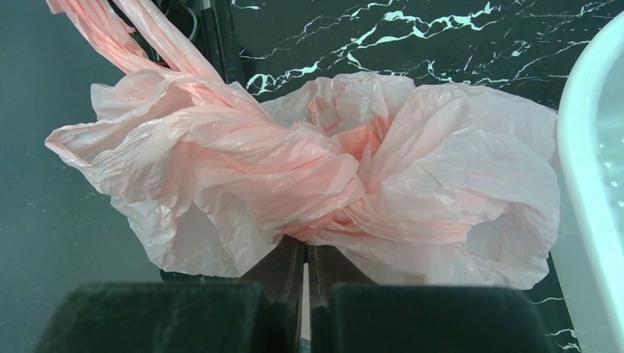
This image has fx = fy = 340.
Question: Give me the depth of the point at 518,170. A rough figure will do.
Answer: 11 centimetres

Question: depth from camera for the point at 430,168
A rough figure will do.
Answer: 10 centimetres

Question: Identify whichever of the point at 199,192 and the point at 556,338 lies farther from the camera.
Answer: the point at 556,338

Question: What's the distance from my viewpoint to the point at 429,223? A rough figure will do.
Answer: 9 centimetres

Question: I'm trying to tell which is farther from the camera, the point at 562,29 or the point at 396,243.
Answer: the point at 562,29

